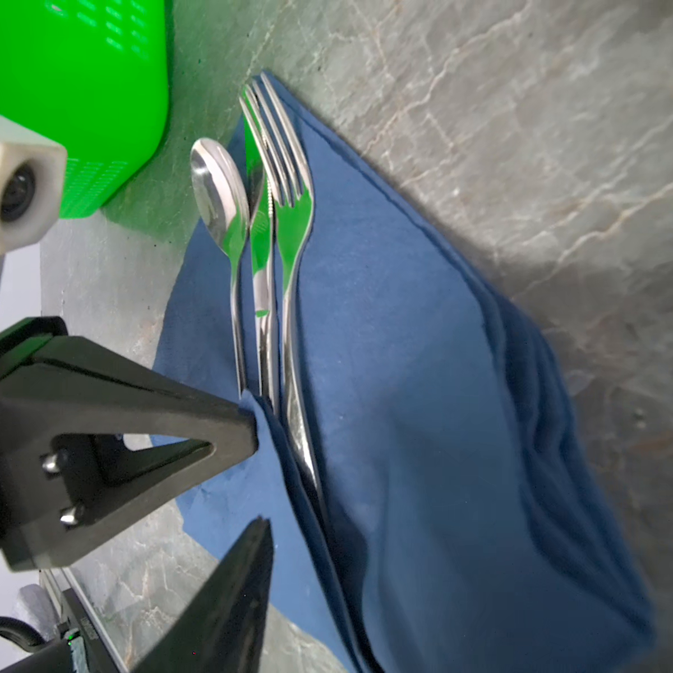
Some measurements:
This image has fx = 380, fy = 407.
**Question:** Would panning the wrist camera slightly left bring the spoon at (216, 178) nearer the image centre?
**Answer:** Yes.

**Question:** Suppose a hand presses on the camera-view left side of the spoon at (216, 178) and shoves it sideways; will the spoon at (216, 178) go toward the gripper or away from the gripper?
**Answer:** Toward the gripper.

